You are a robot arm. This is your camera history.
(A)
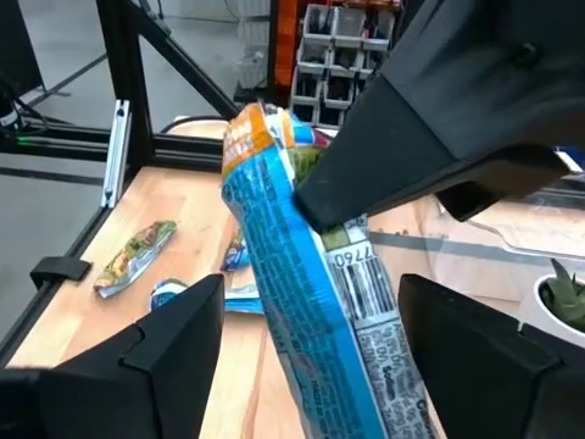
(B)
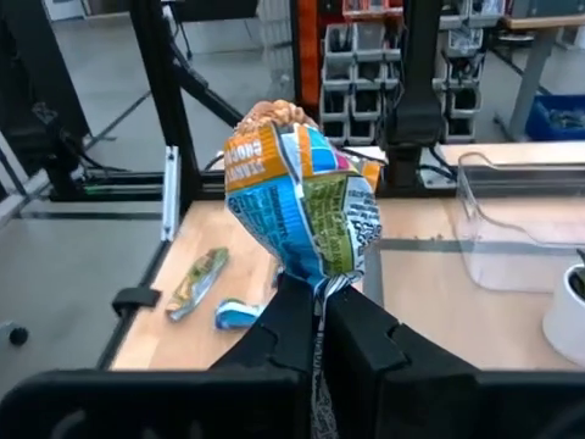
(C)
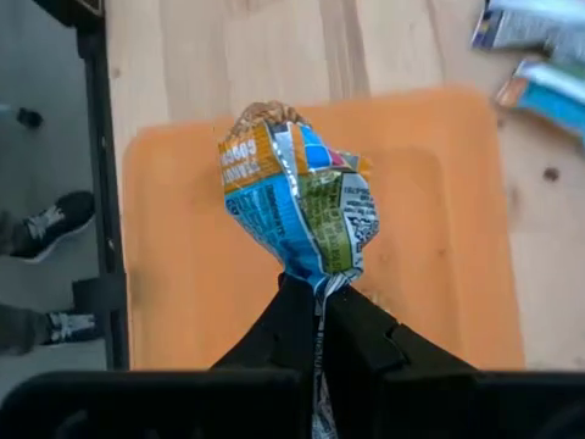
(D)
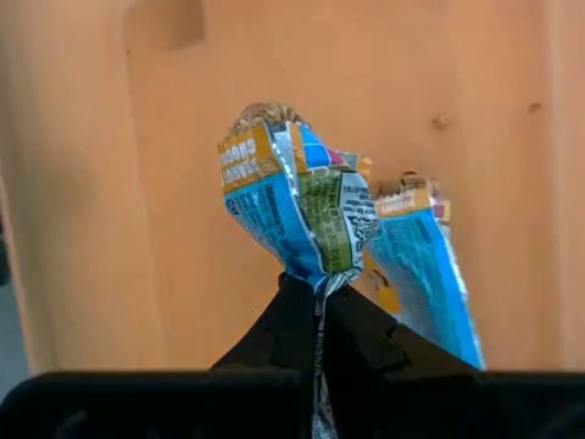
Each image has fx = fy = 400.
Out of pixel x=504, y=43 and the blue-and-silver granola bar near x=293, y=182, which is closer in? The blue-and-silver granola bar near x=293, y=182
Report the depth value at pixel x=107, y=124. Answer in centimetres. 17.2 cm
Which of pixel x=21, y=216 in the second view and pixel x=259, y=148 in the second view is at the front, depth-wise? Pixel x=259, y=148 in the second view
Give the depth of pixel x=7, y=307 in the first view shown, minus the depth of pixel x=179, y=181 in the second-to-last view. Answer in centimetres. 109.3 cm
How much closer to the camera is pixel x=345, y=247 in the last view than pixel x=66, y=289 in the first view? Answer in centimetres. 32.9 cm
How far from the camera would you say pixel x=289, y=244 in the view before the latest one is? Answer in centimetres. 8.9 cm
